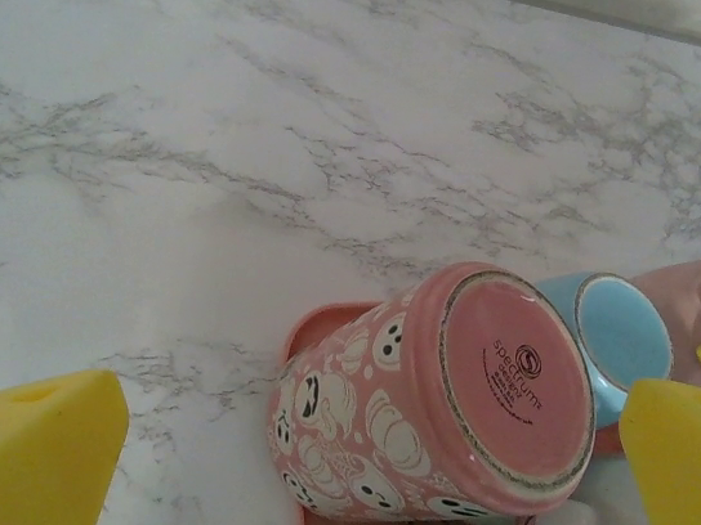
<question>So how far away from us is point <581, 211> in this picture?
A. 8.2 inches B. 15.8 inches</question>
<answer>B.</answer>
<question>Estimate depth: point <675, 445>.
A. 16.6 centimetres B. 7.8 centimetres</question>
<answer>B.</answer>
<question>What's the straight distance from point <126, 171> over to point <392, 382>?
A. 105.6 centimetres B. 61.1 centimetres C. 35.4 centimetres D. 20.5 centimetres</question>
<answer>D.</answer>
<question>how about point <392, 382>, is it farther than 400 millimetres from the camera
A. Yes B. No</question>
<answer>B.</answer>
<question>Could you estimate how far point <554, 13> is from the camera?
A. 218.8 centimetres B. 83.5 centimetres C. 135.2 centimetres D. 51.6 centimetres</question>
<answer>D.</answer>
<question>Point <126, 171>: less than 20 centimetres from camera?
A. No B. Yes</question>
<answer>A.</answer>
